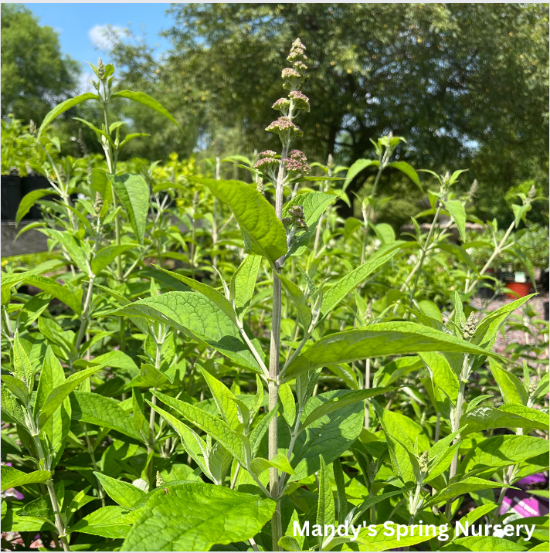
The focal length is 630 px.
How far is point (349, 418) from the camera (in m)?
0.571
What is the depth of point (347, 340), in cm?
43.2
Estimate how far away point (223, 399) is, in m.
0.493
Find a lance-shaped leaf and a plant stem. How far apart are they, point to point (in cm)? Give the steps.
Lance-shaped leaf: at (378, 344), depth ≈ 42.9 cm
Plant stem: at (457, 426), depth ≈ 59.7 cm
Gap across the image ≈ 13.9 cm
Depth gap = 59.7 - 42.9 = 16.8 cm
Distance = sqrt(gap across the image^2 + depth gap^2) = sqrt(13.9^2 + 16.8^2) = 21.8 cm
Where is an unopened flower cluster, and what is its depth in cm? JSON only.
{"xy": [286, 120], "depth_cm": 51.8}
